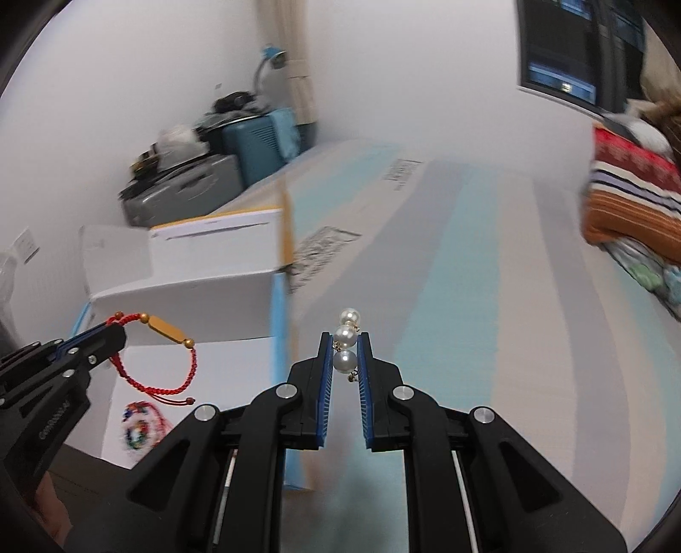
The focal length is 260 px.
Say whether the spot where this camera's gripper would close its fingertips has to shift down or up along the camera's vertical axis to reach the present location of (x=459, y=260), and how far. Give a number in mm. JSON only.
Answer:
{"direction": "up", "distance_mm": 71}

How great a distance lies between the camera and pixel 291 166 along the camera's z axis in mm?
988

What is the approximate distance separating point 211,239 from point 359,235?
13.14 inches

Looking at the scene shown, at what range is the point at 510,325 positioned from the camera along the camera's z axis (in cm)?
37.2

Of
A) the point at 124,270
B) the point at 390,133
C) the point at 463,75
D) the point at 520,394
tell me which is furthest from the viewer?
the point at 390,133

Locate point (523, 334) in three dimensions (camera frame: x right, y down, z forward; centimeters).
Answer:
(28.8, 9.5, 35.2)

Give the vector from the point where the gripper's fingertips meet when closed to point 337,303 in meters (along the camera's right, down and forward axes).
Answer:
(-0.019, 0.007, 0.295)

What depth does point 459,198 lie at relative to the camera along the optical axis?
2.494 ft

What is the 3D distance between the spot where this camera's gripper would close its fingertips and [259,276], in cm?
20.5

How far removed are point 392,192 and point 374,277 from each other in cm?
42.8

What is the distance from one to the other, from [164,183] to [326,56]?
94.2 cm

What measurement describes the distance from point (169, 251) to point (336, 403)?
477 mm

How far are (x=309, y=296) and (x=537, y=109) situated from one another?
1.160 metres

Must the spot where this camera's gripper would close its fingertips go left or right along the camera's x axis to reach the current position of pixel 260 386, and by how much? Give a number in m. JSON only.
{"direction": "left", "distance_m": 0.115}

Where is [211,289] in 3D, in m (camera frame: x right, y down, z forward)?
(-0.173, 0.016, 0.300)

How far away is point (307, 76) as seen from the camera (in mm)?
983

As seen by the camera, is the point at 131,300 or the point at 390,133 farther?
the point at 390,133

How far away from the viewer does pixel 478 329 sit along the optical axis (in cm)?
37.0

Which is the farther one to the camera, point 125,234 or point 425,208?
point 425,208

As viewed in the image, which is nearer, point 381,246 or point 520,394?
point 520,394

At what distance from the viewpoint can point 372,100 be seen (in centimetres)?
100.9

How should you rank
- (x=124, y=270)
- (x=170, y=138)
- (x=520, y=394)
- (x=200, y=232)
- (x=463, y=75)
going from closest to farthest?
1. (x=520, y=394)
2. (x=124, y=270)
3. (x=200, y=232)
4. (x=170, y=138)
5. (x=463, y=75)

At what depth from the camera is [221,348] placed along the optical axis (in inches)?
13.78

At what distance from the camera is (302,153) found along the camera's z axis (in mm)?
1239

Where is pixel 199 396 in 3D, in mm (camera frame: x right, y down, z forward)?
(-201, 163, 287)

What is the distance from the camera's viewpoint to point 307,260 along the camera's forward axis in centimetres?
52.6

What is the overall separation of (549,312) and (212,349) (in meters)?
0.590
